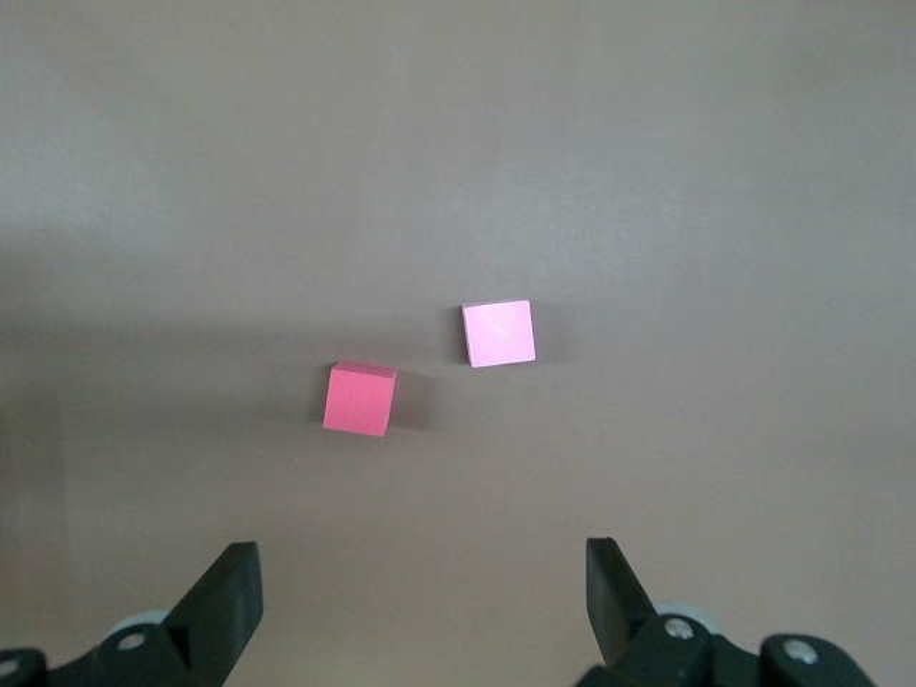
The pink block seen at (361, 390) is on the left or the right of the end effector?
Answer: Left.
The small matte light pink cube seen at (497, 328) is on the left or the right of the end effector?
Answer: Right.
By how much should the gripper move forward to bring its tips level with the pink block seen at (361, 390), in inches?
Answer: Roughly 14.7 inches.
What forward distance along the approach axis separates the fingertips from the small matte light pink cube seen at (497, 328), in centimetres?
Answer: Roughly 37.5 centimetres.
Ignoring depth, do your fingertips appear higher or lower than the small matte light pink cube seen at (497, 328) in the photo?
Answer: Lower.
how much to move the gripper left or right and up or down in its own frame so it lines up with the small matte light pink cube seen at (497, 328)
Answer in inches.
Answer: Right: 1.9 inches, up: 1.3 inches.
